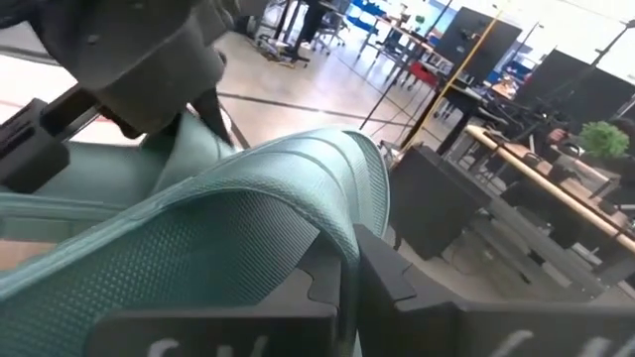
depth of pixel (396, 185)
roughly 2209 mm
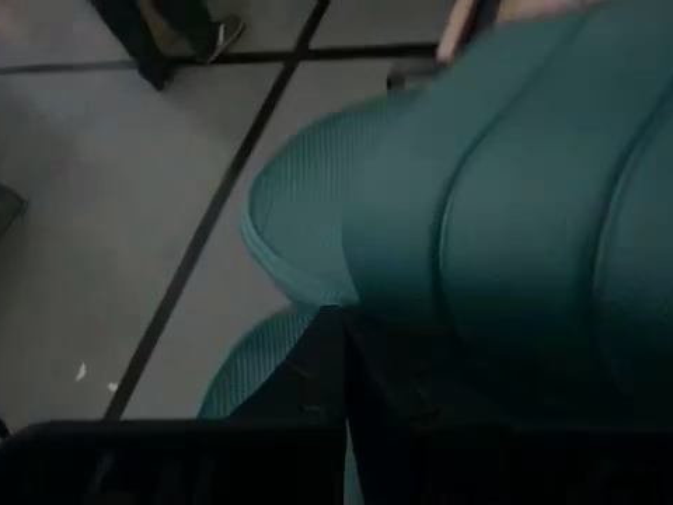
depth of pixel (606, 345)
roughly 76 mm
